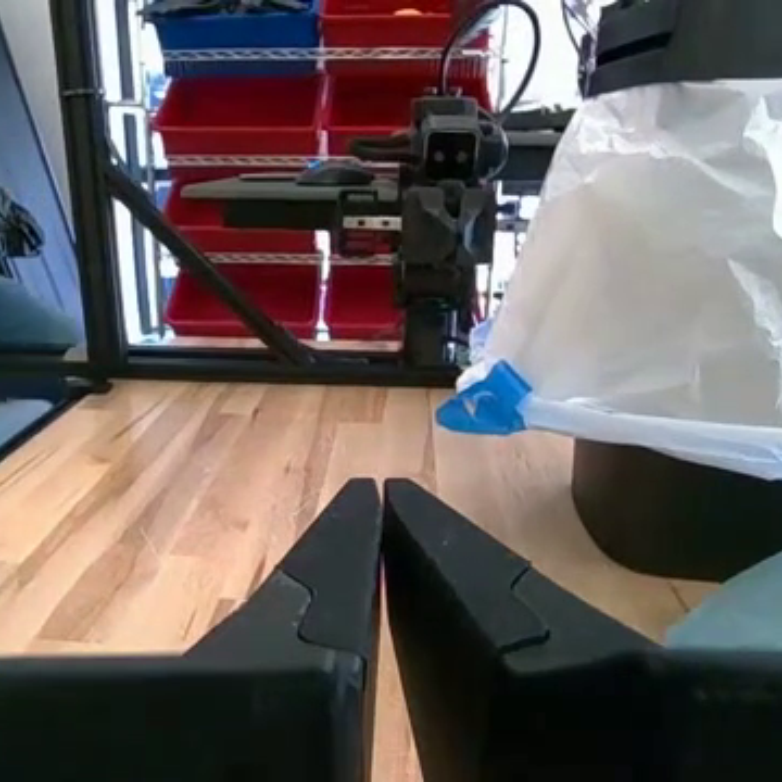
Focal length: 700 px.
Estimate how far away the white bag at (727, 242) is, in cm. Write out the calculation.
True size ≈ 17.5 cm
Endpoints: (727, 83), (727, 468)
Size in pixels = 468 − 83 = 385 px
Depth = focal length × true size / size in pixels = 700 × 17.5 / 385 = 31.8 cm
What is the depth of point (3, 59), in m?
3.09
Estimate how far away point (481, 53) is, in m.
2.34
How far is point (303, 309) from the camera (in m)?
2.82
